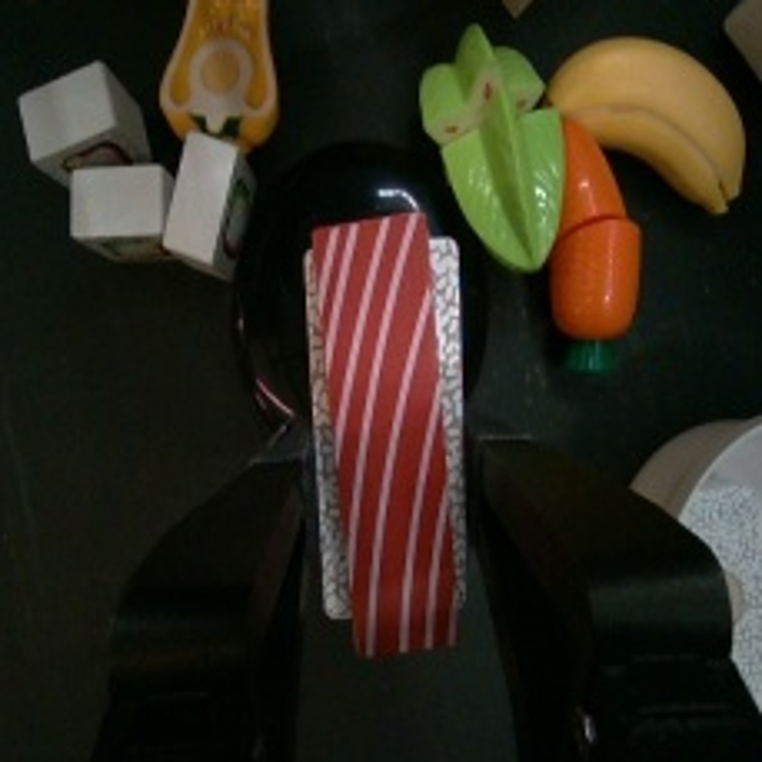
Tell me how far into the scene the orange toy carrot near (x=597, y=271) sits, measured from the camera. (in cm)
I'd estimate 20.9 cm.
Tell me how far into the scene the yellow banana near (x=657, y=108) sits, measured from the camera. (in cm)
I'd estimate 21.9 cm.
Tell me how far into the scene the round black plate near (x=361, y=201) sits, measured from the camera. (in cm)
I'd estimate 23.0 cm.
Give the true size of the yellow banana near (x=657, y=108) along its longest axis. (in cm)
I'd say 8.2 cm.
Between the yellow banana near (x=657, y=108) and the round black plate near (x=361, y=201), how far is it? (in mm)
It's about 128 mm.
